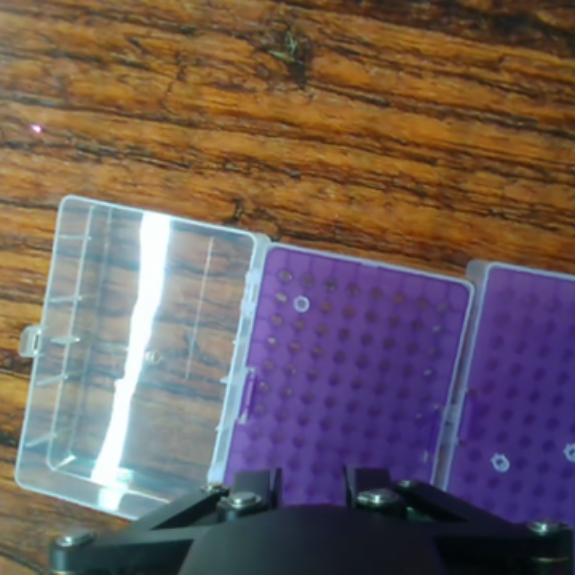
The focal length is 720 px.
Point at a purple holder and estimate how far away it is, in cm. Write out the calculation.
Position in the image: (358, 320)
Endpoints: (248, 367), (446, 403)
Size in pixels = √((446 - 248)² + (403 - 367)²) = 201 px
Real size ≈ 7.8 cm
Distance from the camera = focal length · real size / size in pixels = 720 · 7.8 / 201 = 27.9 cm
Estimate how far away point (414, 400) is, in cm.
27.9
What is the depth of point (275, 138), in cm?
31.6
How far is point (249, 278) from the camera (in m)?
0.279
